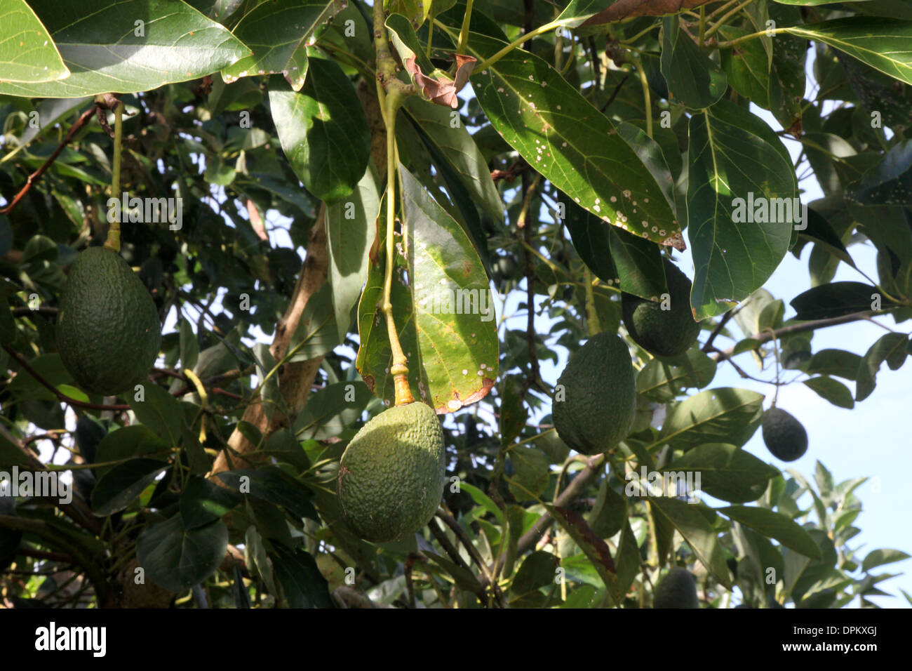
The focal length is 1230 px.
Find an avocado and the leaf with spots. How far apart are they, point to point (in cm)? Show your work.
Avocado: pixel (106, 324), depth ~ 83.5 cm
Leaf with spots: pixel (431, 309), depth ~ 77.2 cm
Difference across the image ~ 22.3 cm
Depth difference = 83.5 - 77.2 = 6.3 cm
Straight-line distance = sqrt(difference across the image**2 + depth difference**2) = sqrt(22.3**2 + 6.3**2) = 23.2 cm
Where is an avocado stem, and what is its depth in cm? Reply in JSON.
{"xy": [116, 181], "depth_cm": 80.8}
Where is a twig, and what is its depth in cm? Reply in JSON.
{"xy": [797, 328], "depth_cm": 141.5}
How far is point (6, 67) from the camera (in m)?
0.595
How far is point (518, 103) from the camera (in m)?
0.803
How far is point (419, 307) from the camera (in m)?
0.775
